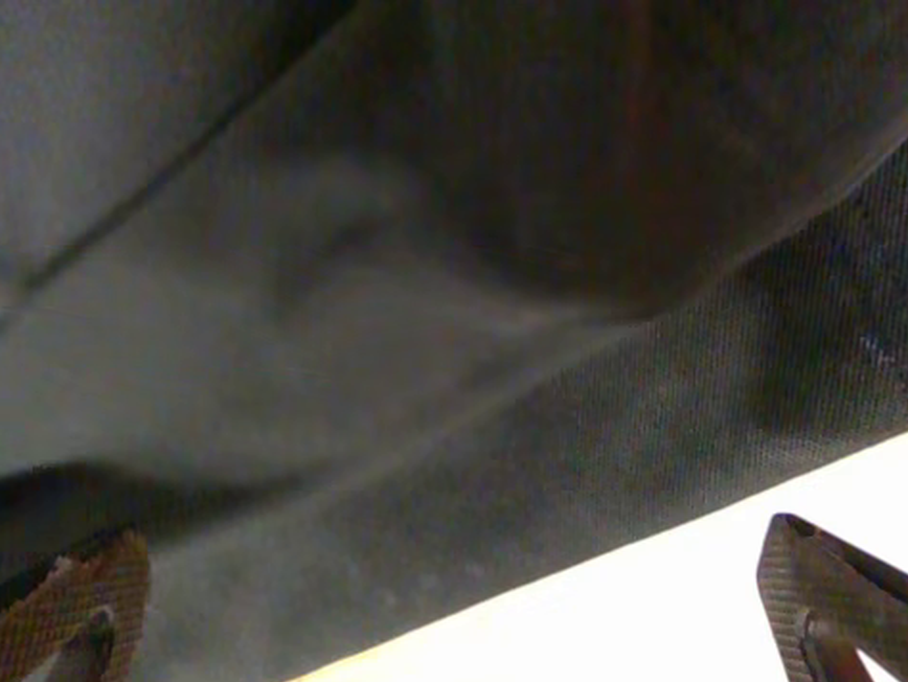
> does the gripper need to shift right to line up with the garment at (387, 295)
no
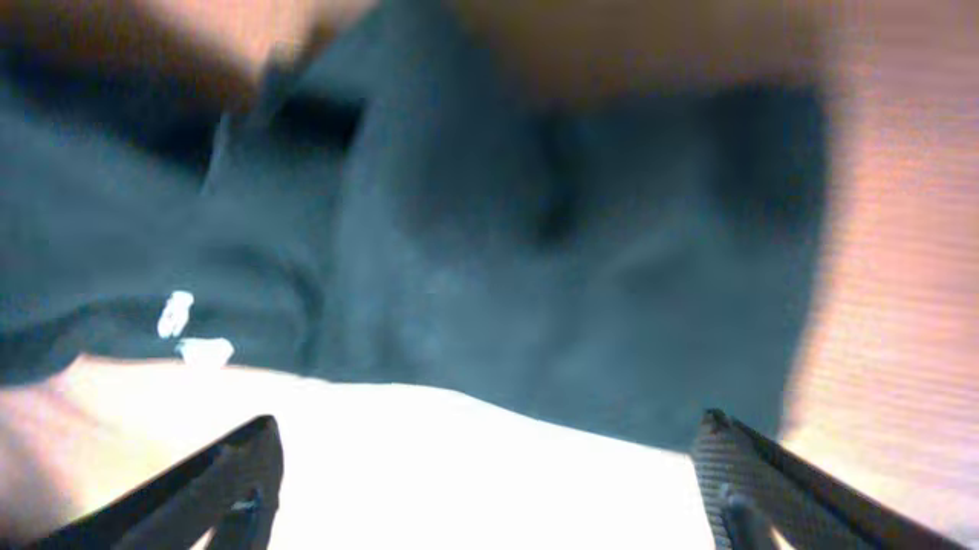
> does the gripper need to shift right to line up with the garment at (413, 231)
no
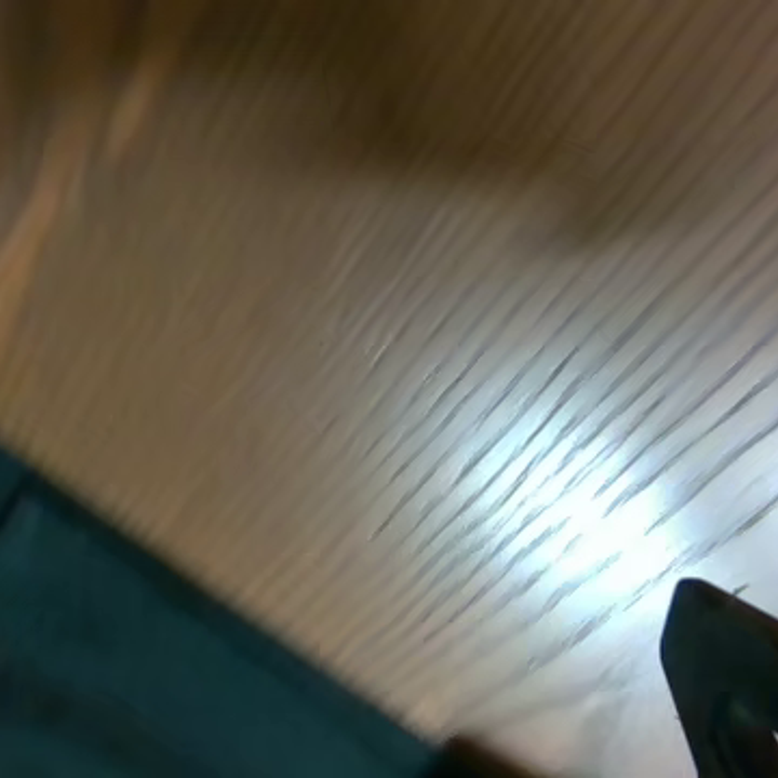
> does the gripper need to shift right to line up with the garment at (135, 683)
no
